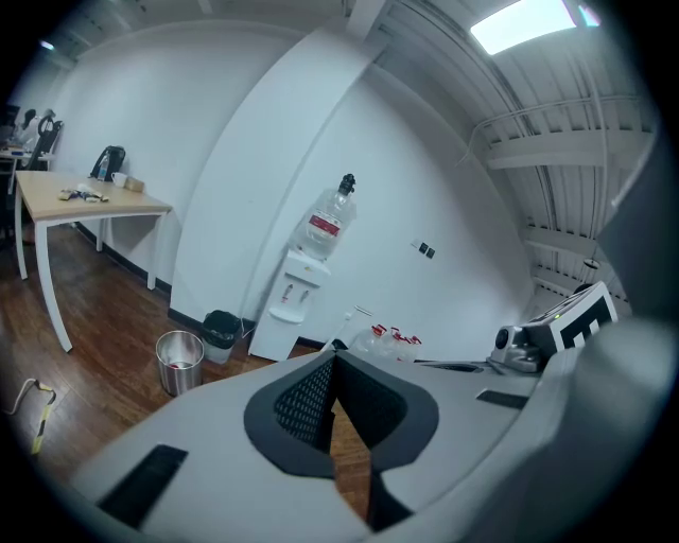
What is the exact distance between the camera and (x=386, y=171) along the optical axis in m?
1.175

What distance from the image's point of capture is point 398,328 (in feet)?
5.383

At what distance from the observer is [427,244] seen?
57.39 inches

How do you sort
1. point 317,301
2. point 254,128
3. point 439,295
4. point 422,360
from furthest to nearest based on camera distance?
1. point 422,360
2. point 439,295
3. point 317,301
4. point 254,128

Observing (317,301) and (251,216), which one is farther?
(317,301)

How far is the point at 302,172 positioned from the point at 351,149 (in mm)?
425

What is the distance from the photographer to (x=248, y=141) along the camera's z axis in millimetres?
712

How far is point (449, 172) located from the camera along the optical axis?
130.1 centimetres

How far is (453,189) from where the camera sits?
1365 millimetres

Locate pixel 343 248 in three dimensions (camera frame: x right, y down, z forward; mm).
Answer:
(59, -136, 1267)

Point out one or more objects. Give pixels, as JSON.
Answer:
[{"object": "metal trash can", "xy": [179, 361]}]

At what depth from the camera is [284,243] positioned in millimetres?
1151

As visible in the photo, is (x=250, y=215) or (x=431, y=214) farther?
(x=431, y=214)

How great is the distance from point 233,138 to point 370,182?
100.0cm

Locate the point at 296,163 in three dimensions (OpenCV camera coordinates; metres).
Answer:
(-0.225, -0.586, 0.816)

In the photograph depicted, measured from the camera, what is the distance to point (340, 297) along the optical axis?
137.8 centimetres

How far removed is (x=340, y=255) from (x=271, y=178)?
2.430ft

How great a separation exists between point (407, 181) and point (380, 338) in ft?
4.694
